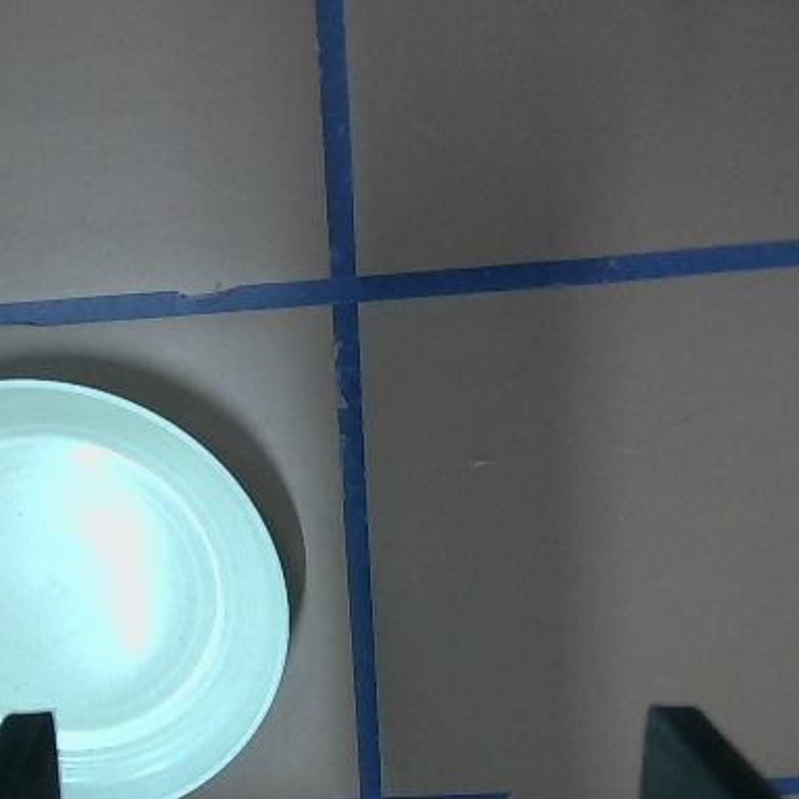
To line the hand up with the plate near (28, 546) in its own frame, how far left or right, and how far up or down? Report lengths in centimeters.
12.0 cm left / 3.2 cm down
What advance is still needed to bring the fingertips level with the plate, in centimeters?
23.9 cm
